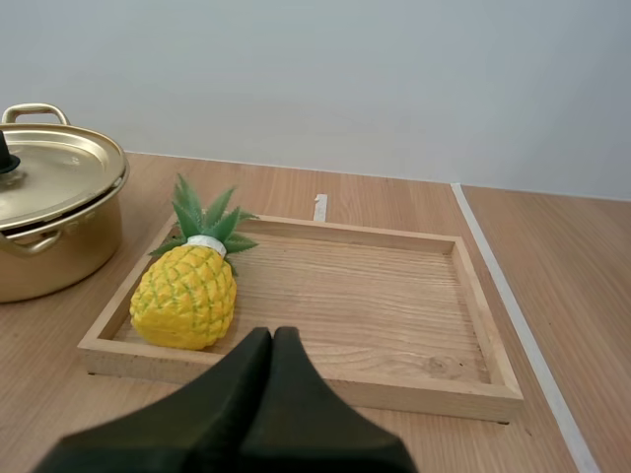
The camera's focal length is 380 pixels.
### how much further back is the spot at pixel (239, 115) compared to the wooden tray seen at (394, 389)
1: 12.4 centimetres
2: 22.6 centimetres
2: 22.6 centimetres

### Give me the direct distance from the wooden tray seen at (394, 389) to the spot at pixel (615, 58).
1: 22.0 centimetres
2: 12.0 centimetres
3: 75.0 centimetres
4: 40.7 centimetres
4: 40.7 centimetres

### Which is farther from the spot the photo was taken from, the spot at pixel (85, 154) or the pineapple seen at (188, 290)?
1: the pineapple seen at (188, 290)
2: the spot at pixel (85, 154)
2: the spot at pixel (85, 154)

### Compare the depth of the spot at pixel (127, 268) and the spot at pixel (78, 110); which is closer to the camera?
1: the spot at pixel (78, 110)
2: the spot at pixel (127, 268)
2: the spot at pixel (127, 268)

